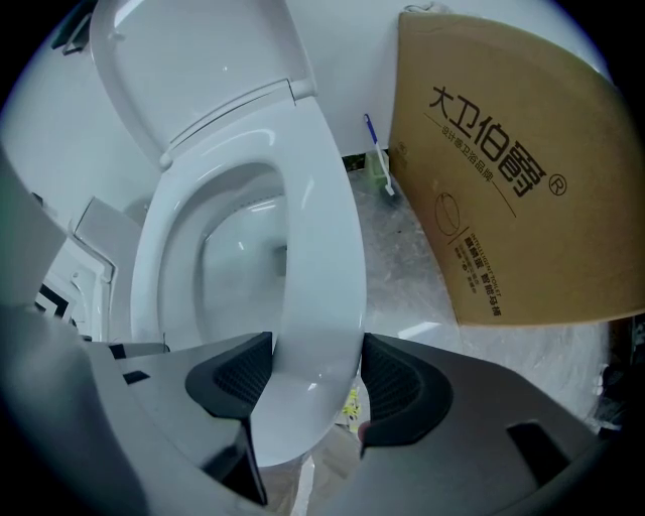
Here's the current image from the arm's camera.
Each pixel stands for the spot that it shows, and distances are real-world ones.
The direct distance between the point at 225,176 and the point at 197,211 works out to 3.8 inches.
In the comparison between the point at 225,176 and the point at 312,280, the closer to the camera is the point at 312,280.
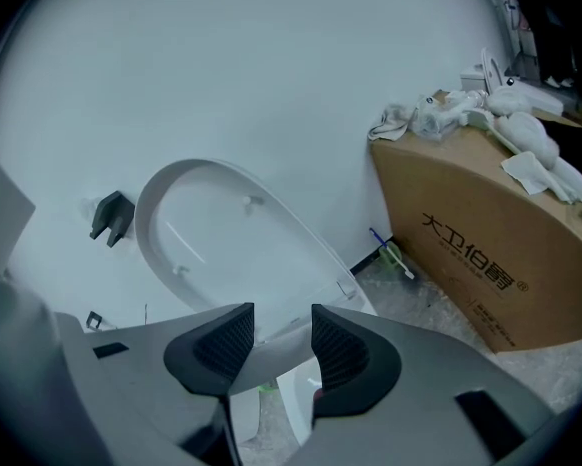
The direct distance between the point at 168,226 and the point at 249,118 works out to 13.1 inches.
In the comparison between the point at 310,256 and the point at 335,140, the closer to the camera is the point at 310,256.
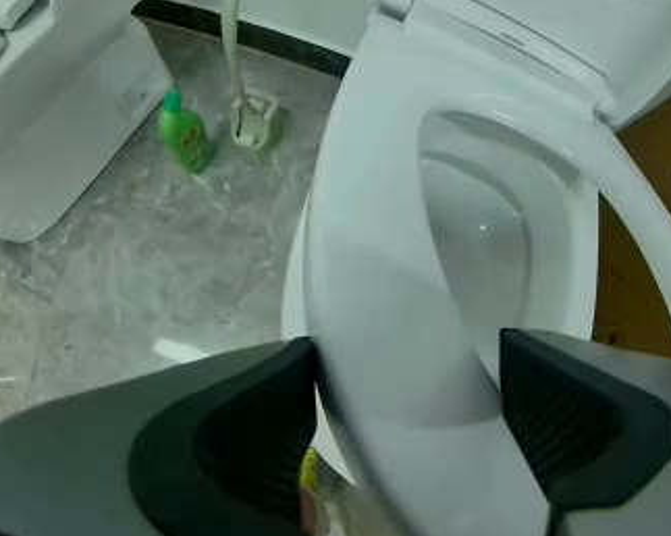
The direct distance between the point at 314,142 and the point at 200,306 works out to 18.0 inches.
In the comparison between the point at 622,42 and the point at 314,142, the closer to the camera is the point at 622,42.
